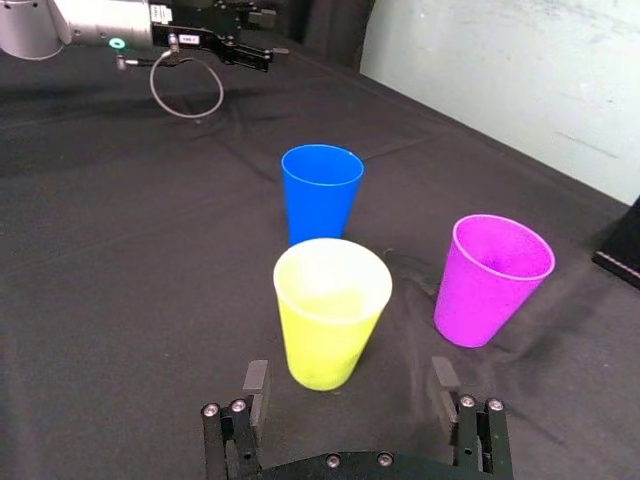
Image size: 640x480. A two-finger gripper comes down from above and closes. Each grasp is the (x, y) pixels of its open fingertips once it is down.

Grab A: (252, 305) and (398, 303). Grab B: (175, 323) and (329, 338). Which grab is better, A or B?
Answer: A

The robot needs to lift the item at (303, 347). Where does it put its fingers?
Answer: [[257, 298], [399, 322]]

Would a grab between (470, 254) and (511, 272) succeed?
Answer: No

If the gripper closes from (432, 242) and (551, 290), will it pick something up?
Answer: Yes

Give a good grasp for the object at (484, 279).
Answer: [[428, 250], [548, 307]]

